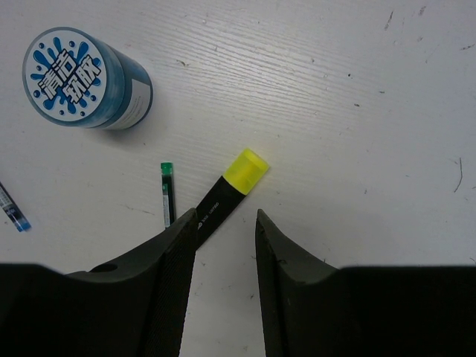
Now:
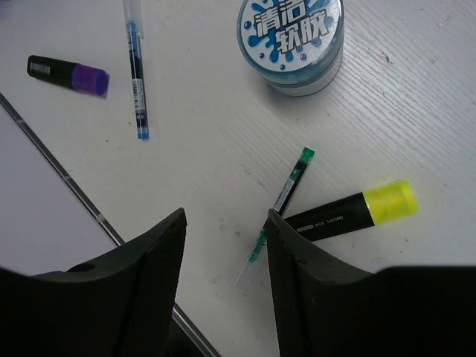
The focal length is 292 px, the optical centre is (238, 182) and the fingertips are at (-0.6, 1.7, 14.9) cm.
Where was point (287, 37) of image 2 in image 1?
[73, 88]
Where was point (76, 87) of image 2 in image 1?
out of view
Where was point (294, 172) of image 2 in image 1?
[164, 187]
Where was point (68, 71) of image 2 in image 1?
out of view
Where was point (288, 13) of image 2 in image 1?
[62, 69]
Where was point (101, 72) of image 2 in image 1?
out of view
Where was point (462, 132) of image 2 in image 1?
[266, 91]
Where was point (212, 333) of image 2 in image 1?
out of view
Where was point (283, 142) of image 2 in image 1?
[144, 168]
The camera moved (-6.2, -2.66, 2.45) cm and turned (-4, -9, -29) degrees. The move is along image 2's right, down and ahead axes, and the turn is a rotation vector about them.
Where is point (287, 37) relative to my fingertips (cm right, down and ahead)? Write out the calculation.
Same point in image 1: (73, 88)
Lens distortion: small
Corrected for the turn = (73, 88) rotated by (4, 9, 29) degrees = (190, 16)
Shift in x = 190 − 287 = -97 px
Pixels from centre = 190 − 238 = -48 px
Depth = (focal length × move right − pixels from centre × move ahead) / shift = (292 × (-6.2) − (-48) × 2.45) / (-97) = (-1810.4 − (-117.6)) / (-97) = -1692.8 / (-97) = 17.5 cm
Right of the camera ≈ 3.0 cm
Down from the camera ≈ -8.9 cm
Offset = (right, down, depth) − fingertips = (3.0, -8.9, 17.5) − (-0.6, 1.7, 14.9) = (3.6, -10.6, 2.6) cm
Would closing now pinch that exact spot? no
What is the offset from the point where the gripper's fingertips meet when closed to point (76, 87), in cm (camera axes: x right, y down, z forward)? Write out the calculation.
Same point in image 1: out of view, so can't triangulate
Depth by eye ≈ 29.7 cm
Right of the camera ≈ -16.6 cm
Down from the camera ≈ -9.8 cm
Offset = (right, down, depth) − fingertips = (-16.6, -9.8, 29.7) − (-0.6, 1.7, 14.9) = (-16.0, -11.5, 14.8) cm
Would closing now pinch that exact spot? no
